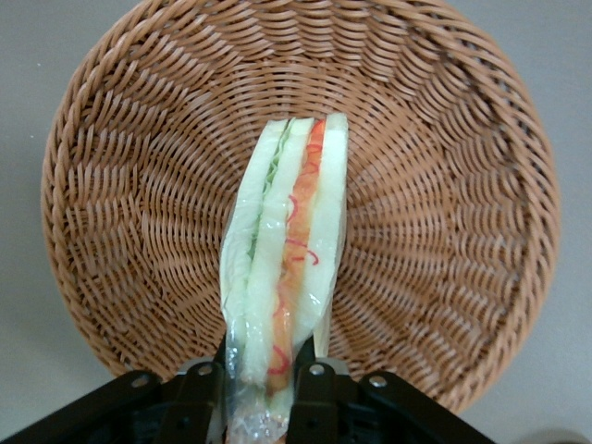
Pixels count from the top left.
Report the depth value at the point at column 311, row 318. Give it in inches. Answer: 5.5 inches, roughly.
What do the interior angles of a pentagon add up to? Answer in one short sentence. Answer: The interior angles of a pentagon add up to 540 degrees.
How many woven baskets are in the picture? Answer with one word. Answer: One
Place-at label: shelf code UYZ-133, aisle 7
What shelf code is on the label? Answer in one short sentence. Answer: The shelf code is UYZ-133.
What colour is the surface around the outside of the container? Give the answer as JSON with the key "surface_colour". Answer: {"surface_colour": "grey"}
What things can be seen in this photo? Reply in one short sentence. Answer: A wrapped sandwich, a round woven basket and a black gripper are in view on a grey surface.
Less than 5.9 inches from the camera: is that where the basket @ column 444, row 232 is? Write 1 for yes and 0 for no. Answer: 0
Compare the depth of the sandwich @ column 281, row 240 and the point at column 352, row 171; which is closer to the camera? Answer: That would be the sandwich @ column 281, row 240.
